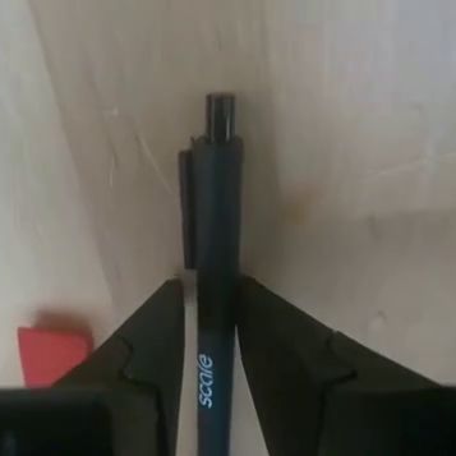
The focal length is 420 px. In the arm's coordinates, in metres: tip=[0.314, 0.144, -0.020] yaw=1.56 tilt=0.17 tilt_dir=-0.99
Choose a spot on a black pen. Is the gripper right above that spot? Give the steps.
Black pen: pixel (211, 242)
Going straight down, the gripper lands at: (212, 299)
Error right in the picture ~ 0.000 m
Error up in the picture ~ 0.024 m
Picture right, in the arm's axes = (cos(yaw), sin(yaw)) = (cos(1.56), sin(1.56)) = (0.011, 1.000)
Picture up, in the arm's axes = (-sin(yaw), cos(yaw)) = (-1.000, 0.011)
Move = error right * picture right + error up * picture up = 0.000 * (0.011, 1.000) + 0.024 * (-1.000, 0.011) = (-0.024, 0.000) m
Goal = tip + move = (0.314, 0.144) + (-0.024, 0.000) = (0.290, 0.144) m
Distance to move = sqrt((-0.024)**2 + 0.000**2) = 0.024 m
Lined up (within 0.02 m)? 0.024 >= 0.02, so no
